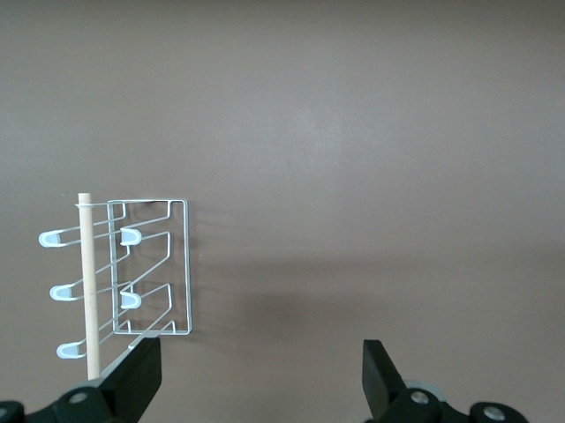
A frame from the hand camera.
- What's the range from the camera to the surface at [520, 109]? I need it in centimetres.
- 51.1 centimetres
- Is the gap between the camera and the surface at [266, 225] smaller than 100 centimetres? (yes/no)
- yes
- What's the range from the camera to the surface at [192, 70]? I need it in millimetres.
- 535 millimetres
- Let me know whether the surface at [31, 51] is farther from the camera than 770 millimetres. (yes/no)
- no
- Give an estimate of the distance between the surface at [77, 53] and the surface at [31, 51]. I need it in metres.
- 0.076 metres
